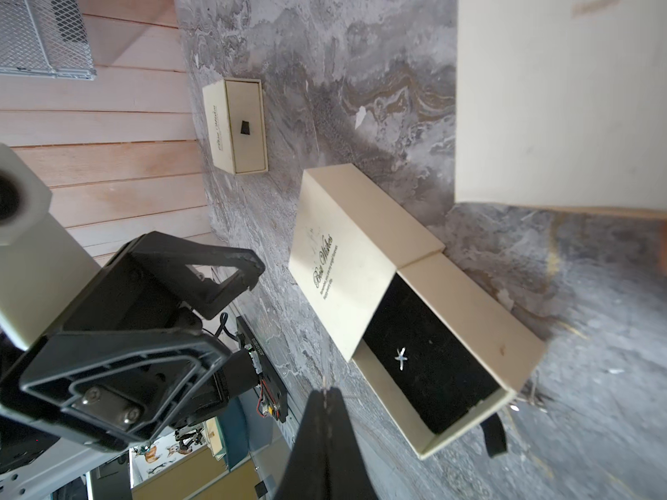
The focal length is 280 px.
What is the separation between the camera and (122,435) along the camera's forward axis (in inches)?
5.20

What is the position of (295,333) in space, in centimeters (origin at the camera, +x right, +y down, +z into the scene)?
(-4.6, 9.2, 32.9)

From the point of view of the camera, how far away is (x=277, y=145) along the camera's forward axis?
261 mm

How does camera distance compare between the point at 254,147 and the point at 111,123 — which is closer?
the point at 254,147

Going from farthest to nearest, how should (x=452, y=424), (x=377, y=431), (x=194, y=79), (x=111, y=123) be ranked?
(x=111, y=123)
(x=194, y=79)
(x=377, y=431)
(x=452, y=424)

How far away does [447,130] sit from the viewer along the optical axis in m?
0.125

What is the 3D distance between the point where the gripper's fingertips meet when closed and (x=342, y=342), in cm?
7.4

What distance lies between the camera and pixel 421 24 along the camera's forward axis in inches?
4.85

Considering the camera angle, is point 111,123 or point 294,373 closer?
point 294,373

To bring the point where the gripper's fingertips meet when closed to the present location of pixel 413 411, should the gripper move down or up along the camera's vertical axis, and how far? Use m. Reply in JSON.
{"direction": "down", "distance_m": 0.032}

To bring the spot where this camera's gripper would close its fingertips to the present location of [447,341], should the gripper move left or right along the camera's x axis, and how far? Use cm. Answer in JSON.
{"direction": "right", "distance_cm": 5.3}

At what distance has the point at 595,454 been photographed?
107 millimetres

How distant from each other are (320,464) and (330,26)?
0.202m

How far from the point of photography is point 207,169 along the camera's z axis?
19.94 inches

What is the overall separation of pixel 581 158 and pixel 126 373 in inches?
6.80

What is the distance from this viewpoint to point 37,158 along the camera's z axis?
1.522ft

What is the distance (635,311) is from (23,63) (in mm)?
600

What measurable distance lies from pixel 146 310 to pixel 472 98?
0.593 ft

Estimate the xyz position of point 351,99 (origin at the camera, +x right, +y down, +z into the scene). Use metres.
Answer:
(0.011, -0.085, 0.169)

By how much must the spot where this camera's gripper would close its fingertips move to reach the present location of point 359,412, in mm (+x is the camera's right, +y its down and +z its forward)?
(24, 83, 150)

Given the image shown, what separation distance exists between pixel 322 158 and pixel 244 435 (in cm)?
78.5

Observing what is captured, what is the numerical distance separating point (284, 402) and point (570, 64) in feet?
1.448

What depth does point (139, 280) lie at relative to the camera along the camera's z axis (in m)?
0.157

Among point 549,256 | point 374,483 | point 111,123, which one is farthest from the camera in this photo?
point 111,123

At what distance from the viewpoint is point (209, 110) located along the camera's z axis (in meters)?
0.294

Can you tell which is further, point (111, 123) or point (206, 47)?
point (111, 123)

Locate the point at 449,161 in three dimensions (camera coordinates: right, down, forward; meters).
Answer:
(0.052, -0.038, 0.128)
